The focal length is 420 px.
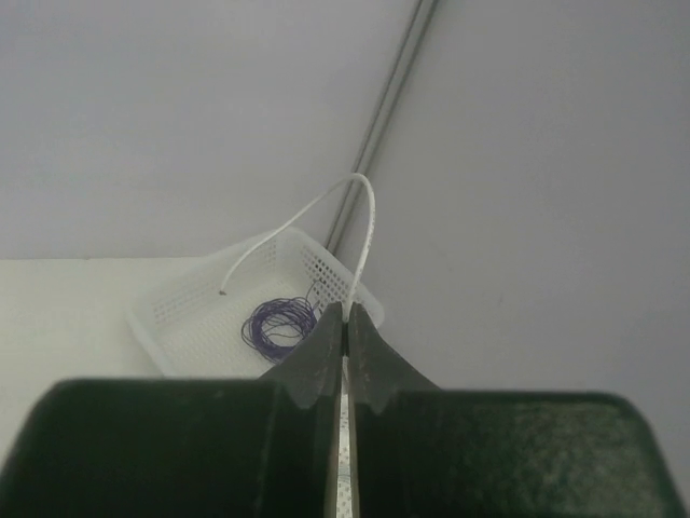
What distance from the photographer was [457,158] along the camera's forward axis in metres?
0.550

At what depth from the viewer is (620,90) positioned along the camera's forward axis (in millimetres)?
365

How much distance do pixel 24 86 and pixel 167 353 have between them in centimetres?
40.9

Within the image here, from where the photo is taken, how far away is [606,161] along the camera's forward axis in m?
0.379

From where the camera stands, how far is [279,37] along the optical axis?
568 mm

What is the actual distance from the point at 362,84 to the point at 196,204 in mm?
345

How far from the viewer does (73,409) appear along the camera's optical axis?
3.2cm

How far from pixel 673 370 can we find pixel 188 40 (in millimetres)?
633

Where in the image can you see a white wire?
(372, 220)

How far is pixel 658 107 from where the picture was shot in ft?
1.116

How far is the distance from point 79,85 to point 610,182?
62.6cm

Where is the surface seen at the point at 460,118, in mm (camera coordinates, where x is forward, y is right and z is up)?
(540, 148, 188)

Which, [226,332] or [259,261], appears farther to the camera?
[259,261]

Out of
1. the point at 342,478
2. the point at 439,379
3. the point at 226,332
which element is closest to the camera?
the point at 342,478

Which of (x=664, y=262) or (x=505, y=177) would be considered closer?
(x=664, y=262)

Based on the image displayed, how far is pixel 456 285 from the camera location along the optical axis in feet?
1.840

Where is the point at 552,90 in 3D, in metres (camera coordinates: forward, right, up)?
(0.424, 0.210, 0.177)

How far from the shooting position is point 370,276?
2.548 feet
